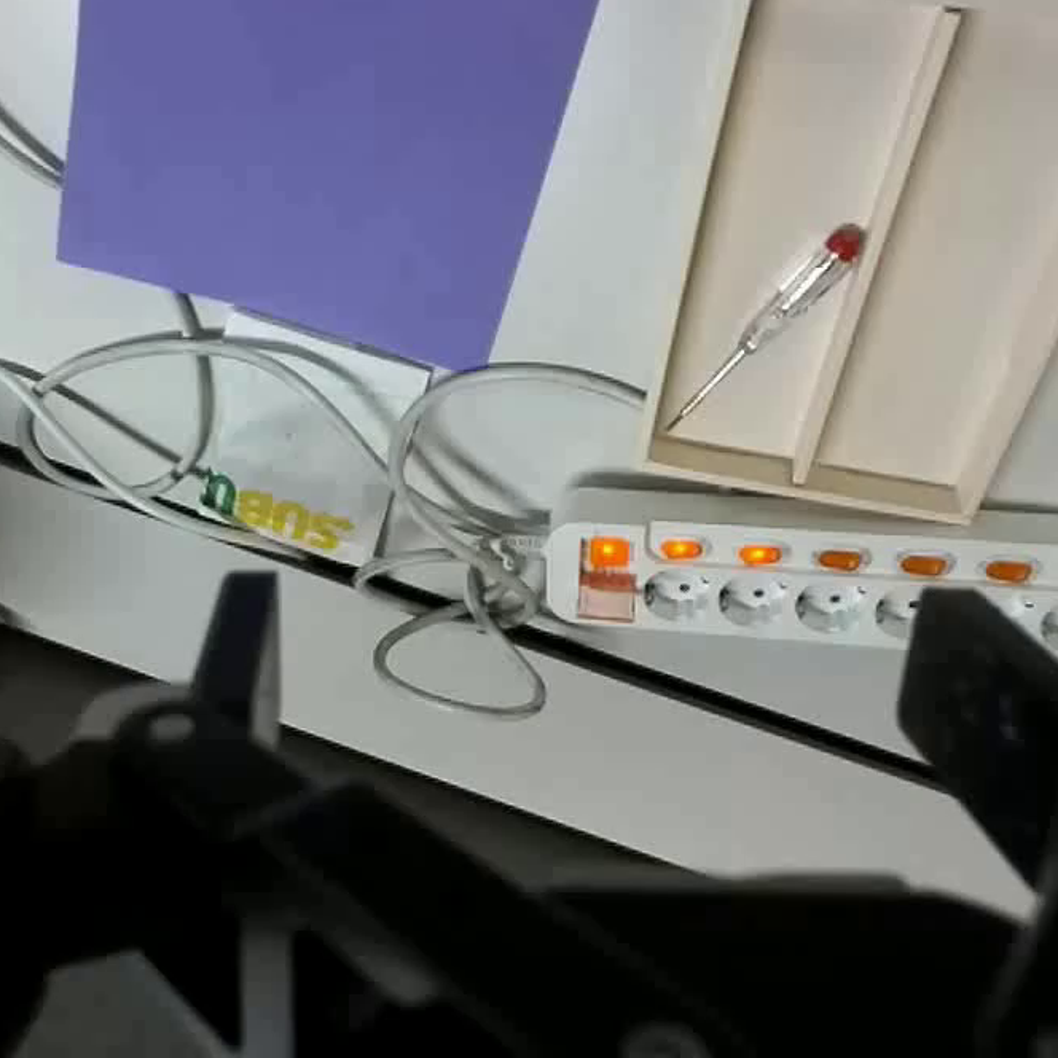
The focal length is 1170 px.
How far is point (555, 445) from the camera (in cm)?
69.0
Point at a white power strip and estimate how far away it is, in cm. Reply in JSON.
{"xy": [668, 561], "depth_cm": 66.2}
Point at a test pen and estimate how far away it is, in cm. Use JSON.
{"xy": [830, 258], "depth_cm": 57.3}
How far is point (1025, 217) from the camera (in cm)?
55.4
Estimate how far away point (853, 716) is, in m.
0.75
